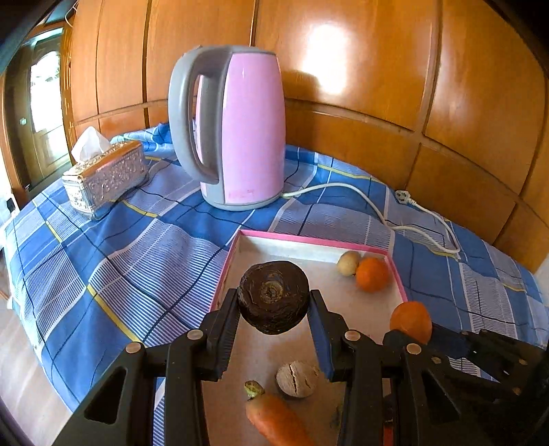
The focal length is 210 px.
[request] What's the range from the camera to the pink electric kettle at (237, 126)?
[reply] 9.4in
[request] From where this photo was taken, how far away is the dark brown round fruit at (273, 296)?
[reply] 4.3in
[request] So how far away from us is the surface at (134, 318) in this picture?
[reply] 6.6in
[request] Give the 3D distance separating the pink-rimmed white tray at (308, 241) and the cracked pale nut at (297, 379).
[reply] 6.0in
